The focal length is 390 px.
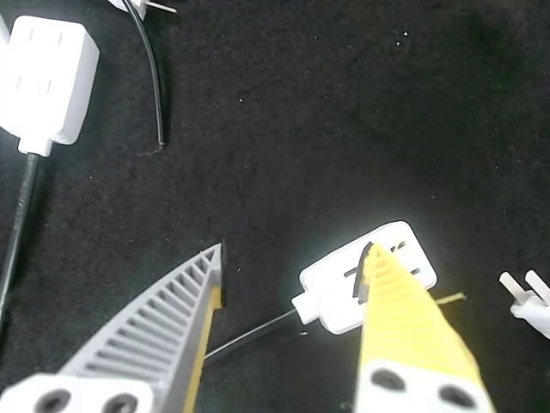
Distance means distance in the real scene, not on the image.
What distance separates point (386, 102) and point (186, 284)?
0.136 meters

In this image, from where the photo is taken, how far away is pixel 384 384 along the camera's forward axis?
77mm

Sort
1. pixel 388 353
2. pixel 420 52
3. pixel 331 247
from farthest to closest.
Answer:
pixel 420 52 → pixel 331 247 → pixel 388 353

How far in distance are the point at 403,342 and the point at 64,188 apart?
147 millimetres

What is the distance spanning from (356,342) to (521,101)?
0.142 metres

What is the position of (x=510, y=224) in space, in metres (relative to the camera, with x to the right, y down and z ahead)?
(0.113, 0.011, 0.180)

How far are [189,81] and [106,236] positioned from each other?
0.260 ft

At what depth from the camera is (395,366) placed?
81 mm

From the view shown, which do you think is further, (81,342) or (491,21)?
(491,21)

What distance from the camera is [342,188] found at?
0.586ft

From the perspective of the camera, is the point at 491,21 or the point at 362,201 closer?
the point at 362,201

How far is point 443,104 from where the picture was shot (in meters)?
0.190

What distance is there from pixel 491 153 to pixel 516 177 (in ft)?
0.052

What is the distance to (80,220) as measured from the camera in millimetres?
167

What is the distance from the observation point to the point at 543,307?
16.6cm

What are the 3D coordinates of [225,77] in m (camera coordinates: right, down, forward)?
(-0.019, -0.058, 0.185)

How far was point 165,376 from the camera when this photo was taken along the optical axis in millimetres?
72

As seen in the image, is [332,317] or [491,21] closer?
[332,317]

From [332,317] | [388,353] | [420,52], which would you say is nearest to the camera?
[388,353]

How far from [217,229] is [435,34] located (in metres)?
0.146

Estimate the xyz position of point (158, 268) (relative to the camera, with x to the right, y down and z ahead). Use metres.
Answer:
(-0.045, 0.029, 0.166)

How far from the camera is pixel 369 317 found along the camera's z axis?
9.9cm

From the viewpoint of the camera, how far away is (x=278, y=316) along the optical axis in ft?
0.544
